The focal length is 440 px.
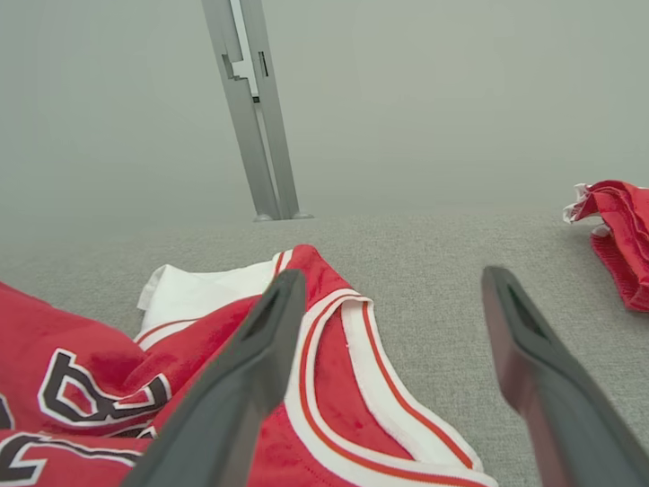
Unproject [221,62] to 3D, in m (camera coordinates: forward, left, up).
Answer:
(0.688, 0.154, 0.273)

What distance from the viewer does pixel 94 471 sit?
0.18 meters

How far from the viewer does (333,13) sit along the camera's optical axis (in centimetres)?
63.6

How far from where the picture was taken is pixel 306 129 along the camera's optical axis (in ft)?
2.38

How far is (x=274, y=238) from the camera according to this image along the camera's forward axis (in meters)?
0.43

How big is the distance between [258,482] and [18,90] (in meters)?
0.80

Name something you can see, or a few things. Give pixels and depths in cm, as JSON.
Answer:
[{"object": "collar", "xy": [377, 391], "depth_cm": 23.7}]

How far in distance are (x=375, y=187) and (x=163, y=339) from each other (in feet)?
1.81

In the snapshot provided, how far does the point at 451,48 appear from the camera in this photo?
63.7 cm

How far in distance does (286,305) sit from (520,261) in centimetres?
28.7

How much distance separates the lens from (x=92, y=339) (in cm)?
23.5

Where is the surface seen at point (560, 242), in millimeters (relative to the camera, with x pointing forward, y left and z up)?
(351, -197, 1)

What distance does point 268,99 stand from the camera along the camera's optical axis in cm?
70.8

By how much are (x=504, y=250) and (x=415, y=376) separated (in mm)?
160

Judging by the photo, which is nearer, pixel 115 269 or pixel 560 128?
pixel 115 269

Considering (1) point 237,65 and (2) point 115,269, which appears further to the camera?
(1) point 237,65

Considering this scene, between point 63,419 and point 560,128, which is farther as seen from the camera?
point 560,128

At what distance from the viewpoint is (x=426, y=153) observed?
71.7cm
